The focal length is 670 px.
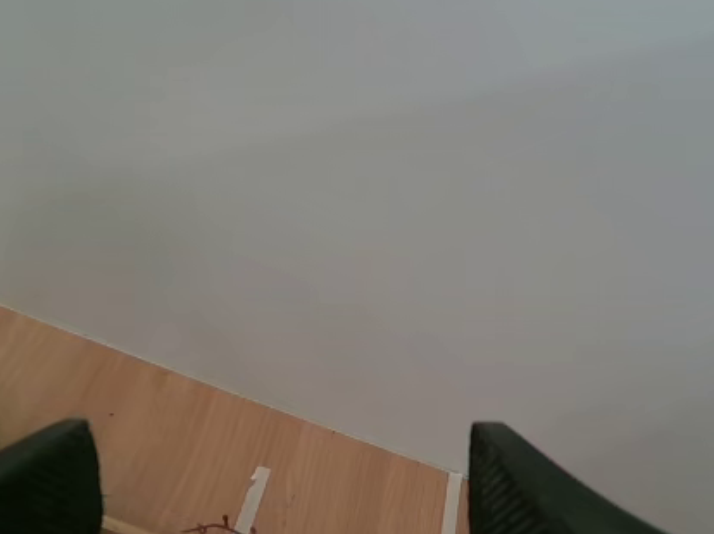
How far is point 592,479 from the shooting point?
56.7cm

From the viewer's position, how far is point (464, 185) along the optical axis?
0.409 m

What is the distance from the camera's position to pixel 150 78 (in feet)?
1.328

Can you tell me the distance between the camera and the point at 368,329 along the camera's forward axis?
1.656 feet

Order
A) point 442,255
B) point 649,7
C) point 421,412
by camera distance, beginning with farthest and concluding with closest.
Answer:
point 421,412
point 442,255
point 649,7

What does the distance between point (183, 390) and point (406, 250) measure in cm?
25.0

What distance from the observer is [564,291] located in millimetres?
446

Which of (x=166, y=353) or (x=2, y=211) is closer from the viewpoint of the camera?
(x=2, y=211)

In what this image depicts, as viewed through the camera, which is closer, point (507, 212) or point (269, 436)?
point (507, 212)

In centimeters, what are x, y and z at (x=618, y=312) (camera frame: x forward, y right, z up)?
(44.8, 17.6, -3.1)

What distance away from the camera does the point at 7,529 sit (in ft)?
0.287

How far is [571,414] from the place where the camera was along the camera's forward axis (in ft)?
1.707

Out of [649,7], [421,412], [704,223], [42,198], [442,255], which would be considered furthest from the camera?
[421,412]

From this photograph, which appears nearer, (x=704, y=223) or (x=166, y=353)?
(x=704, y=223)

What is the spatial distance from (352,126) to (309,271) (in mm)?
123

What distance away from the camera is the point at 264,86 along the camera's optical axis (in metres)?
0.393

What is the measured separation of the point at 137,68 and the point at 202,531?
331mm

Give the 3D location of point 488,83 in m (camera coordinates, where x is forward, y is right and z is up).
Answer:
(0.365, 0.072, 0.100)

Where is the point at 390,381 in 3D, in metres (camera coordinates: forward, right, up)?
(0.537, 0.027, -0.092)

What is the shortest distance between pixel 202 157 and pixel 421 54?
16.0cm

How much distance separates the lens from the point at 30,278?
1.796 feet

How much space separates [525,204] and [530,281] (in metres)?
0.062

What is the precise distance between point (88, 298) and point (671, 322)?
0.444 meters
